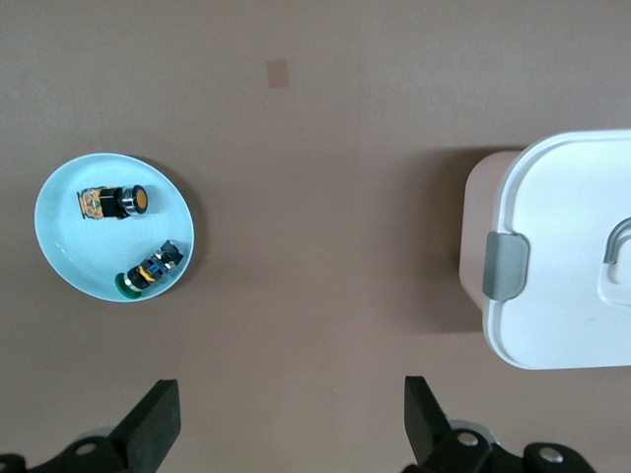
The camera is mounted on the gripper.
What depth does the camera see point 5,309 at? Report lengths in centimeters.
49.5
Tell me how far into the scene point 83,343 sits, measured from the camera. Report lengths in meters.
0.514
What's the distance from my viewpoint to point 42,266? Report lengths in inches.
19.0
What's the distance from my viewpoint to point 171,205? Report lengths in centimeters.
46.8
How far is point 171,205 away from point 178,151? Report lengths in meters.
0.067
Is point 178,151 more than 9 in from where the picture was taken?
yes
